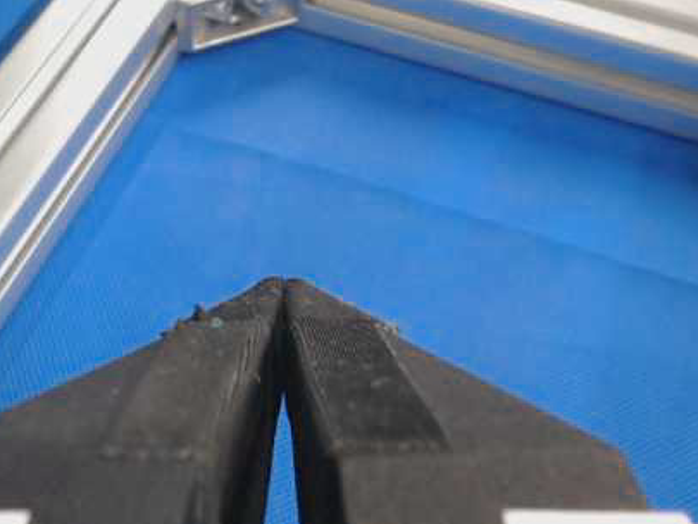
line length pixel (383, 424) to pixel (383, 383) (cm) ... 1.2
front-most of pixel (112, 85), pixel (383, 424) ... pixel (383, 424)
measured depth of pixel (383, 383) (cm) ... 9.7
spatial distance pixel (585, 409) to pixel (357, 271) (cm) ... 6.7
viewer distance to pixel (579, 230) (cm) ... 30.8
